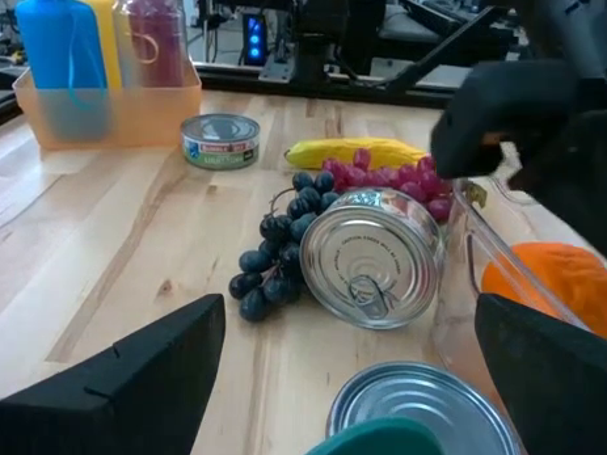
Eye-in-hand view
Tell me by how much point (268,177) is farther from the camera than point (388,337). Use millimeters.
179

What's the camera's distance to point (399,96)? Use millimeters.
709

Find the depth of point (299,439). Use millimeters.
208

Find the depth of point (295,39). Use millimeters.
653

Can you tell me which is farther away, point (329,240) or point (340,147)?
point (340,147)

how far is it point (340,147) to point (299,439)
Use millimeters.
314

